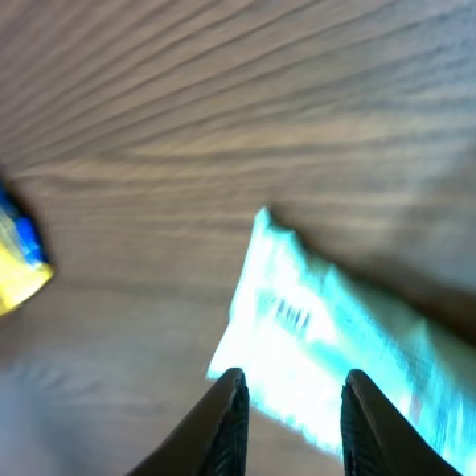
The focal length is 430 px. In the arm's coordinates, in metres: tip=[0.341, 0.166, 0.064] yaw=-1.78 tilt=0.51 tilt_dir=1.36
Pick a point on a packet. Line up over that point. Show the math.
Packet: pixel (317, 324)
Going straight down, the gripper lands at: (394, 257)
Offset right in the image: about -0.020 m
Offset up in the image: about -0.025 m
Image right, in the arm's axes = (cos(yaw), sin(yaw)) = (cos(-1.78), sin(-1.78)) = (-0.208, -0.978)
Image up, in the arm's axes = (-sin(yaw), cos(yaw)) = (0.978, -0.208)
Move = offset right * image right + offset up * image up = -0.020 * (-0.208, -0.978) + (-0.025) * (0.978, -0.208) = (-0.020, 0.025) m
Target = tip + move = (0.341, 0.166) + (-0.020, 0.025) = (0.321, 0.191) m
Length of the move = sqrt((-0.020)^2 + 0.025^2) = 0.032 m
Already lined up (within 0.02 m)? 0.032 >= 0.02, so no
